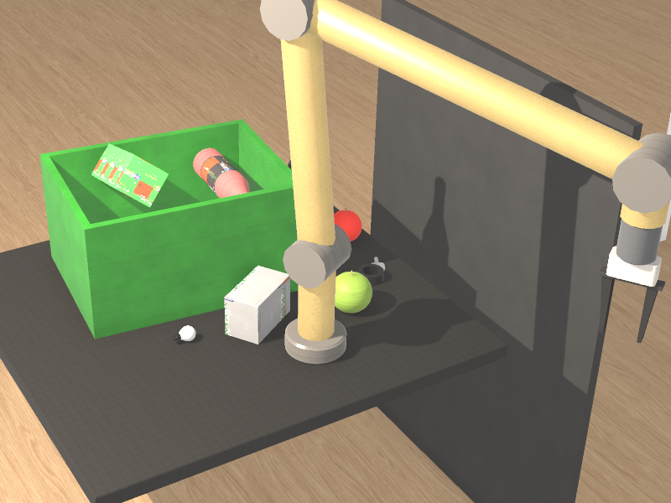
Question: nearer the camera? the box located at (257, 304) or the spot at pixel (616, 152)
Answer: the spot at pixel (616, 152)

Question: Tell me the distance between the camera and the bulb located at (184, 334). A rough figure will do.
Answer: 202cm

Question: What's the camera's distance to the spot at pixel (489, 293)? A rough figure will do.
Answer: 243cm

Question: Could you estimate how far the bottle located at (219, 173) is from the camera? A rough figure will do.
Answer: 218cm

